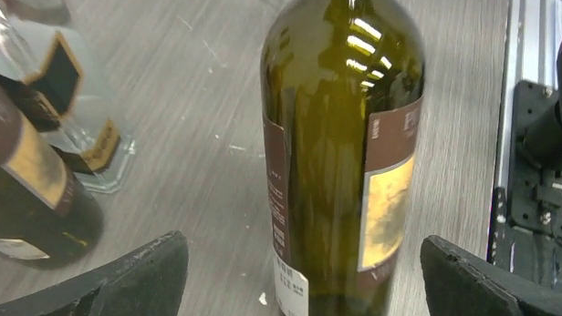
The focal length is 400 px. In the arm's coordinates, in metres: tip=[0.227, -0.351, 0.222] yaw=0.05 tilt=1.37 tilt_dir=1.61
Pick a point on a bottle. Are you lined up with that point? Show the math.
Bottle: pixel (343, 63)
Where the gripper would land if lowered vertically: (292, 294)
Offset right in the image ≈ 0.012 m
Offset up in the image ≈ 0.059 m
Image right, in the arm's axes = (cos(yaw), sin(yaw)) = (cos(0.05), sin(0.05)) = (0.999, 0.050)
Image up, in the arm's axes = (-sin(yaw), cos(yaw)) = (-0.050, 0.999)
Move = offset right × image right + offset up × image up = 0.012 × (0.999, 0.050) + 0.059 × (-0.050, 0.999) = (0.009, 0.060) m
Target = tip + move = (0.227, -0.351) + (0.009, 0.060) = (0.236, -0.291) m
Distance to move = √(0.009² + 0.060²) = 0.061 m
Lined up (within 0.02 m)? 0.061 ≥ 0.02, so no
